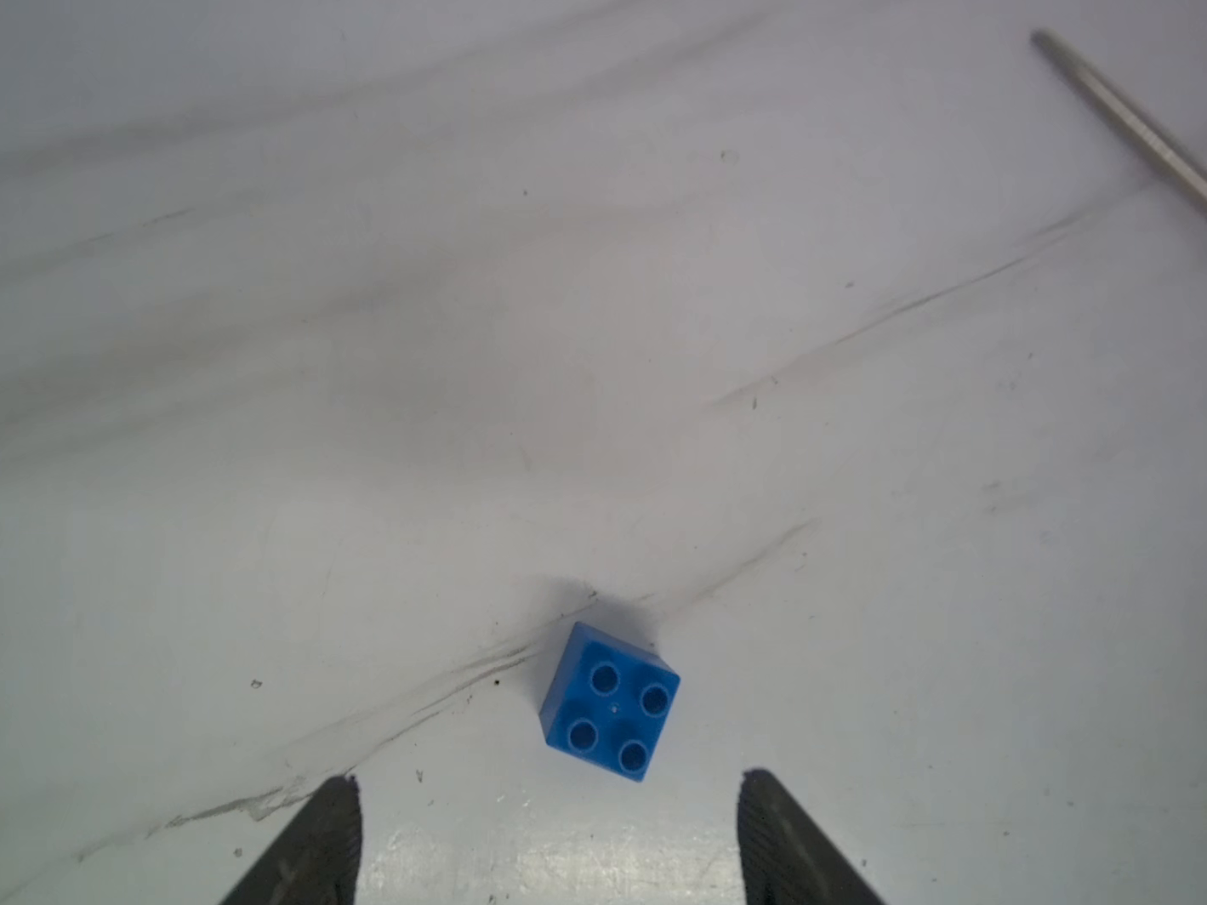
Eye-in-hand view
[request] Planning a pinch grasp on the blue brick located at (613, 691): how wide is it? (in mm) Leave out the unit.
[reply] 34
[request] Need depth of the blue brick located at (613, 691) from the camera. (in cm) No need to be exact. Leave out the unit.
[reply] 16
